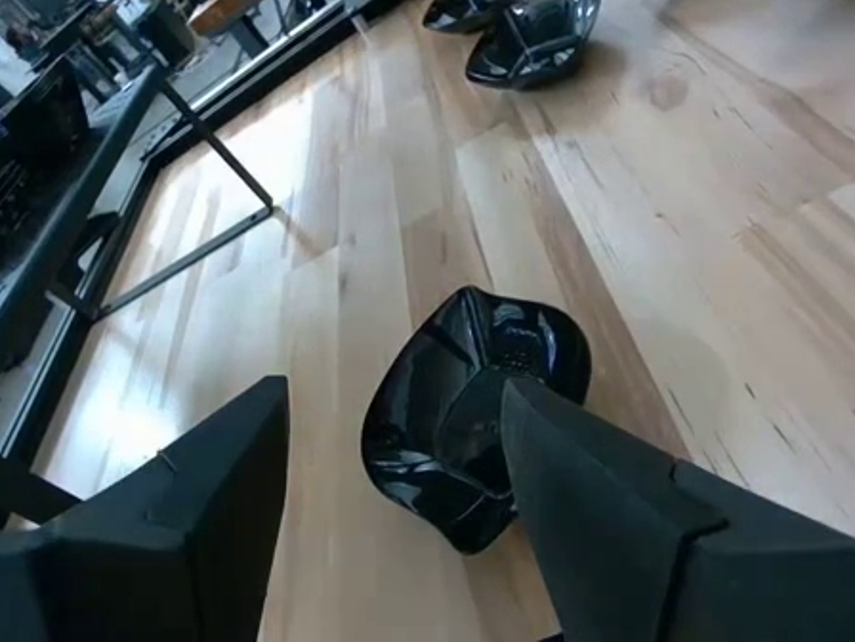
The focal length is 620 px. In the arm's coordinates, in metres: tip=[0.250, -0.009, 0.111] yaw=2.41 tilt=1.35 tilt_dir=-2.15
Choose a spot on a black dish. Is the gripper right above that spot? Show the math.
Black dish: pixel (476, 413)
Where the gripper would land: below the picture
Gap right in the picture ≈ -0.021 m
Gap up in the picture ≈ 0.092 m
Picture right, in the arm's axes = (cos(yaw), sin(yaw)) = (cos(2.41), sin(2.41)) = (-0.744, 0.668)
Picture up, in the arm's axes = (-sin(yaw), cos(yaw)) = (-0.668, -0.744)
Move = gap right × picture right + gap up × picture up = -0.021 × (-0.744, 0.668) + 0.092 × (-0.668, -0.744) = (-0.046, -0.082) m
Goal = tip + move = (0.250, -0.009) + (-0.046, -0.082) = (0.204, -0.091) m
Distance to move = √((-0.046)² + (-0.082)²) = 0.094 m
Lined up (within 0.02 m)? 0.094 ≥ 0.02, so no
